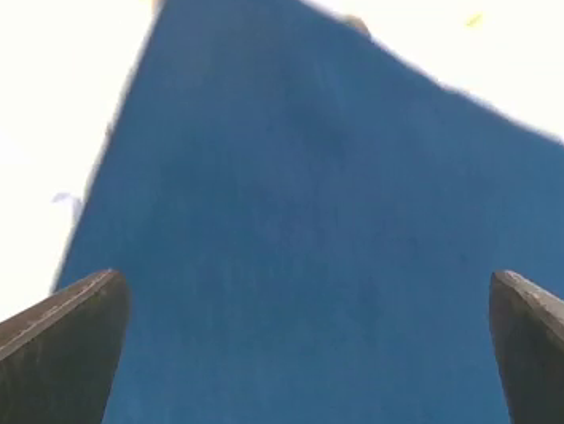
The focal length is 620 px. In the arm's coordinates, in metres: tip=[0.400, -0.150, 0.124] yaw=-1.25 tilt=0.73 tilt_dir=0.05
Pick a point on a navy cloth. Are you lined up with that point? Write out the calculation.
Navy cloth: at (306, 209)
Going straight down, the gripper lands at: (252, 203)
Gap right in the picture ≈ 0.022 m
Gap up in the picture ≈ -0.004 m
Picture right, in the arm's axes = (cos(yaw), sin(yaw)) = (cos(-1.25), sin(-1.25)) = (0.315, -0.949)
Picture up, in the arm's axes = (-sin(yaw), cos(yaw)) = (0.949, 0.315)
Move = gap right × picture right + gap up × picture up = 0.022 × (0.315, -0.949) + (-0.004) × (0.949, 0.315) = (0.003, -0.022) m
New position = tip + move = (0.400, -0.150) + (0.003, -0.022) = (0.403, -0.172) m
Distance to move = √(0.003² + (-0.022)²) = 0.022 m
Lined up (within 0.02 m)? 0.022 ≥ 0.02, so no
